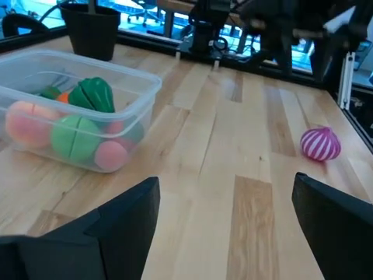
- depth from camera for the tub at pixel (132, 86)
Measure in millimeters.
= 324
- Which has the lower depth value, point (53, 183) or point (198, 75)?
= point (53, 183)
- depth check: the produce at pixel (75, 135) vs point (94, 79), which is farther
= point (94, 79)
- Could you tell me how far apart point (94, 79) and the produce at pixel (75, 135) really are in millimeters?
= 91
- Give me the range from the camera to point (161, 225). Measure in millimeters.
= 239
